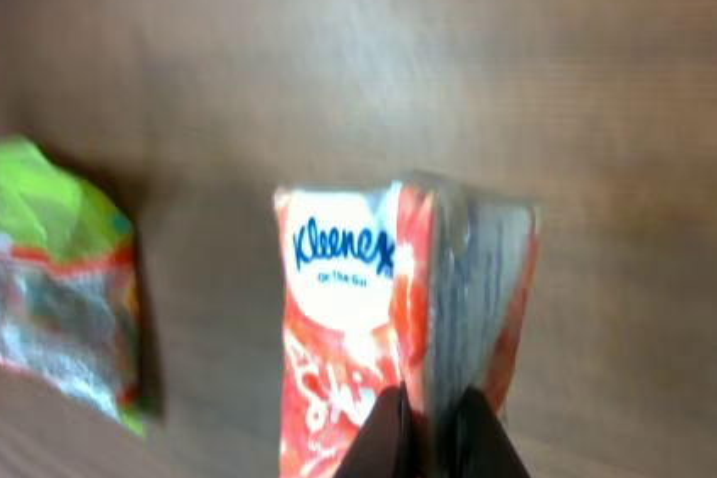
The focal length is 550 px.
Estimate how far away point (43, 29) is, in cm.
31.4
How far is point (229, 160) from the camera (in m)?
0.25
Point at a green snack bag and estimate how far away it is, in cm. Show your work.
Pixel: (43, 233)
Endpoints: (11, 139), (99, 408)
Size in pixels = sqrt((99 - 11)**2 + (408 - 139)**2) = 283 px
Physical size ~ 14.8 cm
Distance from the camera = focal length * physical size / size in pixels = 550 * 14.8 / 283 = 28.8 cm
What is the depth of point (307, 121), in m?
0.23
